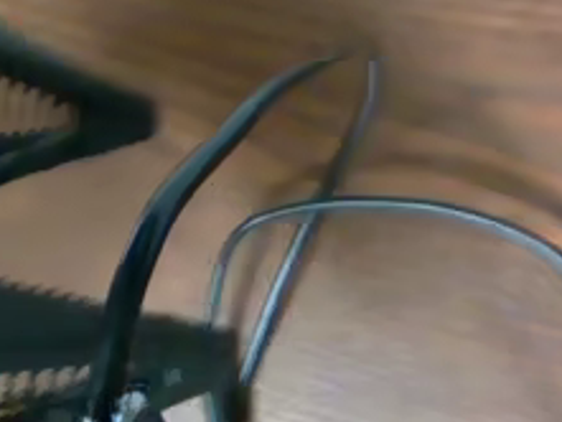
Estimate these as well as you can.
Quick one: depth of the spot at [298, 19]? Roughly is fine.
~365 millimetres.

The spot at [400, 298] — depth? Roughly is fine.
~329 millimetres.

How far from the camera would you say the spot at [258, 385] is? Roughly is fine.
~337 millimetres.

